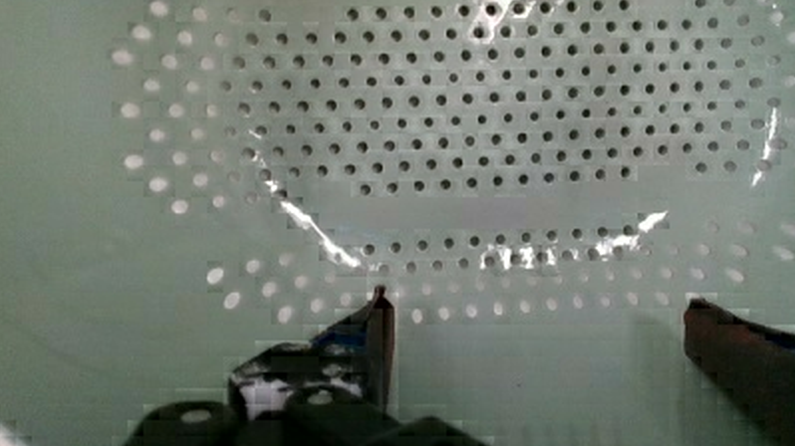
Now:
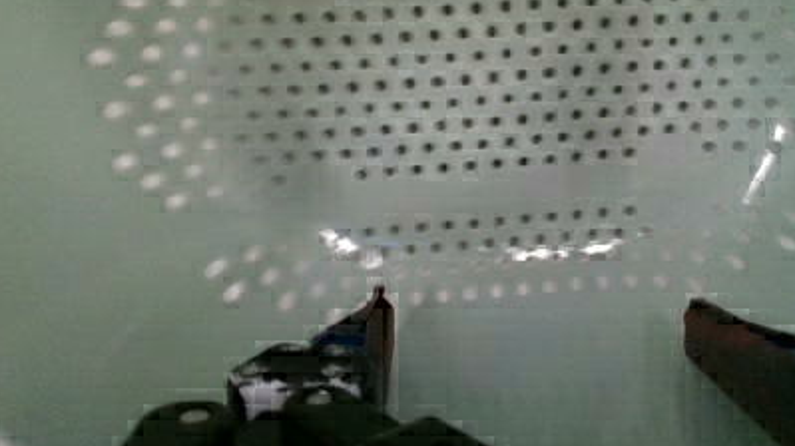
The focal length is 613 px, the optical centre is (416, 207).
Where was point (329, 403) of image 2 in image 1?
on the gripper
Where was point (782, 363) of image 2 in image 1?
on the gripper
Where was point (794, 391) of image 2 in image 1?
on the gripper
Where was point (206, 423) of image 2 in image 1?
on the gripper
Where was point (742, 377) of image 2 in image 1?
on the gripper
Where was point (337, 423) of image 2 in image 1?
on the gripper
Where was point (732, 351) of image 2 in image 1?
on the gripper
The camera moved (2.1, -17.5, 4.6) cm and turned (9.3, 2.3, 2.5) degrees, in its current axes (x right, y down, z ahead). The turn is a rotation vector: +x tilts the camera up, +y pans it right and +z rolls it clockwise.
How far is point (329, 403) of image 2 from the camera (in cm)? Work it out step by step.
Match in image 1: it moves with the camera, so can't triangulate
Depth ≈ 10.0 cm
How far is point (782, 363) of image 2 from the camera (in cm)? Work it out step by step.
Match in image 1: it moves with the camera, so can't triangulate
Depth ≈ 12.9 cm
